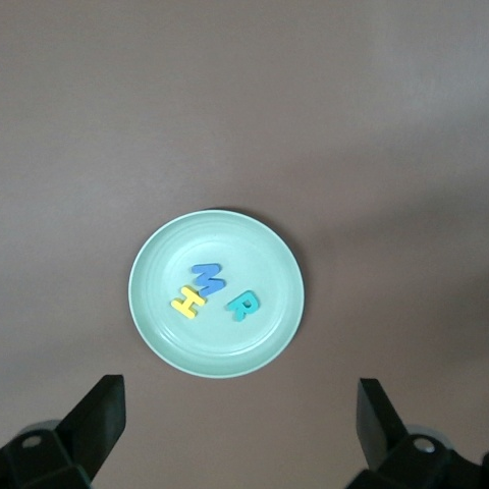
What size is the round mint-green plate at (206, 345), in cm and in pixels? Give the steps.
True size ≈ 19.9 cm
Edges: (128, 293), (303, 293)
Size in pixels = 303 − 128 = 175 px
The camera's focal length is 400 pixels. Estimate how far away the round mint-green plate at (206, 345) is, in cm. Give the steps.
Distance from the camera = focal length × true size ÷ size in pixels = 400 × 19.9 ÷ 175 = 45.5 cm
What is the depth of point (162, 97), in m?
0.433
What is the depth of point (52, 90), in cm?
43.1
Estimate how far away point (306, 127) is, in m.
0.439
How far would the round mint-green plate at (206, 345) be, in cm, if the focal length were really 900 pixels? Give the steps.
Distance from the camera = focal length × true size ÷ size in pixels = 900 × 19.9 ÷ 175 = 102.3 cm
